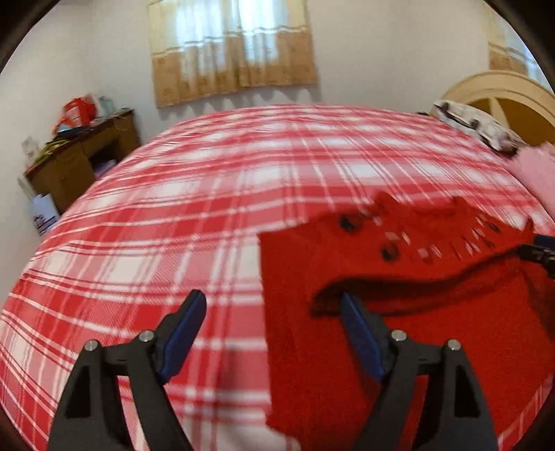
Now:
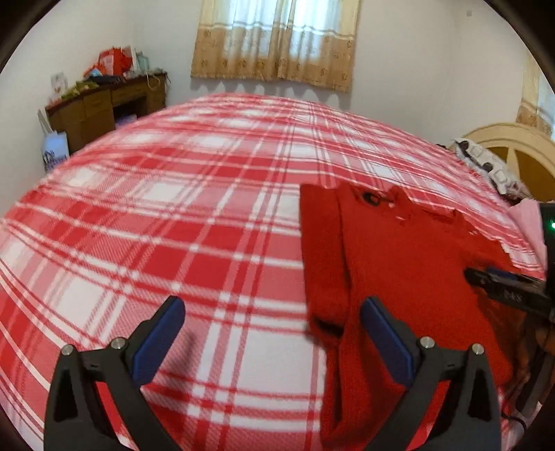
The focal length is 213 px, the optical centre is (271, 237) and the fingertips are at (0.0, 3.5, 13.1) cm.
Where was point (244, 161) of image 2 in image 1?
[201, 208]
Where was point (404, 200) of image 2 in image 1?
[393, 207]
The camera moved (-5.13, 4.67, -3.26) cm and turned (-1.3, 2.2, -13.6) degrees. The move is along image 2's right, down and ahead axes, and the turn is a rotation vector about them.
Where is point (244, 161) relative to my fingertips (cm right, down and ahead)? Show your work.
Match in image 1: (201, 208)
Lens distortion: small
Corrected for the turn = (201, 208) rotated by (1.3, -2.2, 13.6) degrees = (201, 186)
Parallax in x = 201 − 244 = -43 px
Pixels from centre = 201 − 271 = -70 px
Depth = (focal length × move right − pixels from centre × move ahead) ÷ parallax = (213 × (-5.13) − (-70) × (-3.26)) ÷ (-43) = (-1092.69 − 228.2) ÷ (-43) = -1320.89 ÷ (-43) = 30.7 cm
Right of the camera ≈ -4.2 cm
Down from the camera ≈ -11.6 cm
From the fingertips = (right, down, depth) − fingertips = (-4.2, -11.6, 30.7) − (0.0, 3.5, 13.1) = (-4.2, -15.1, 17.6) cm
Between the fingers? no
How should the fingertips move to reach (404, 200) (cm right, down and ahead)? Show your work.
Match in image 1: (393, 207)
Lens distortion: too large to triangulate
Depth ≈ 25.9 cm
Right of the camera ≈ 19.1 cm
Down from the camera ≈ -5.3 cm
From the fingertips = (right, down, depth) − fingertips = (19.1, -5.3, 25.9) − (0.0, 3.5, 13.1) = (19.1, -8.8, 12.8) cm
Between the fingers? no
